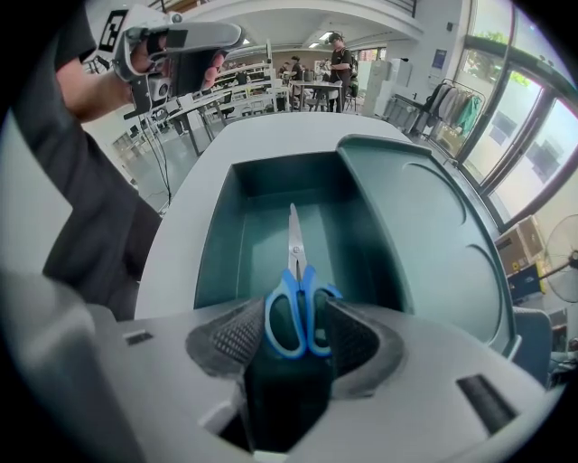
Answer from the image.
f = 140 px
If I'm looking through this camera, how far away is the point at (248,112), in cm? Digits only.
247.4
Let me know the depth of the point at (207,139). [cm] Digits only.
191.2
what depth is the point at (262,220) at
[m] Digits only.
0.178
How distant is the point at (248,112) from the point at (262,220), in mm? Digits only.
3663
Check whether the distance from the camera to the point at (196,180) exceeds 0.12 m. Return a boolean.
True
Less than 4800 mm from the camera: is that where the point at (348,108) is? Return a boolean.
True
